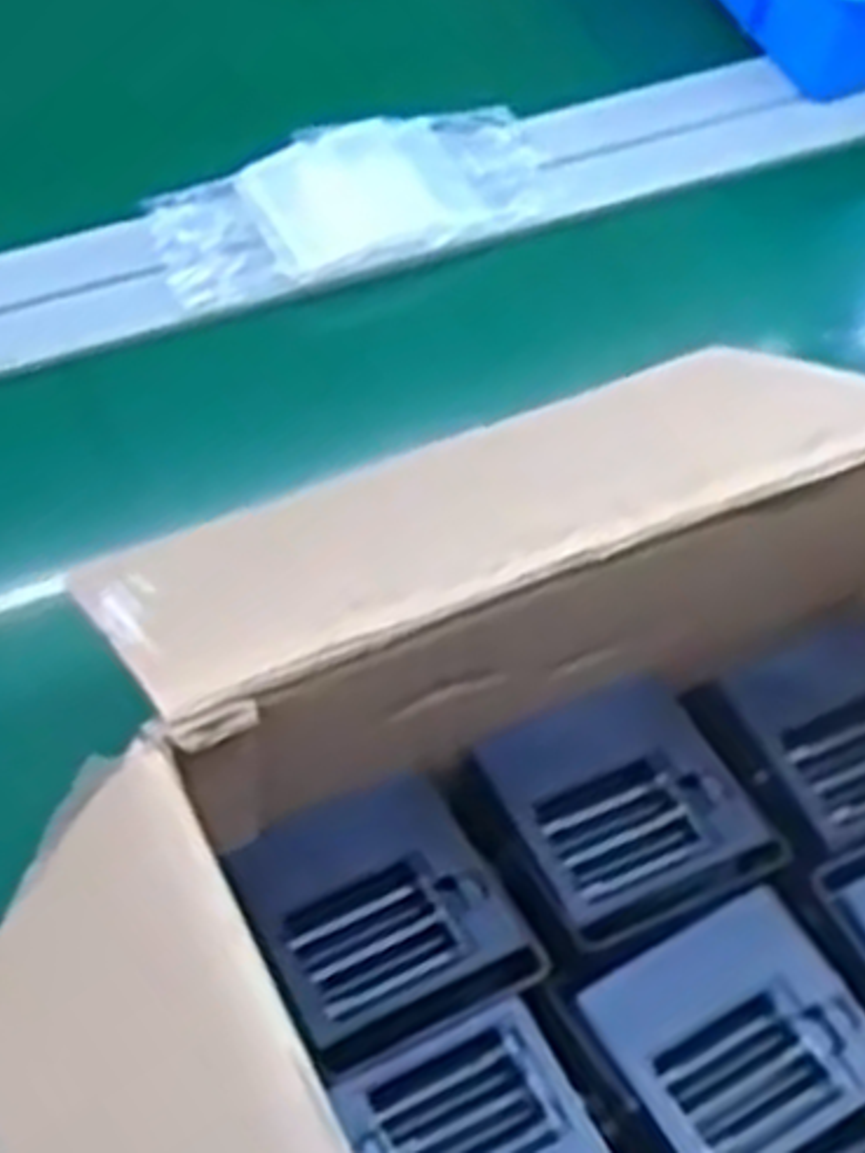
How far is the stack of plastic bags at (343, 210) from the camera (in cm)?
102.9
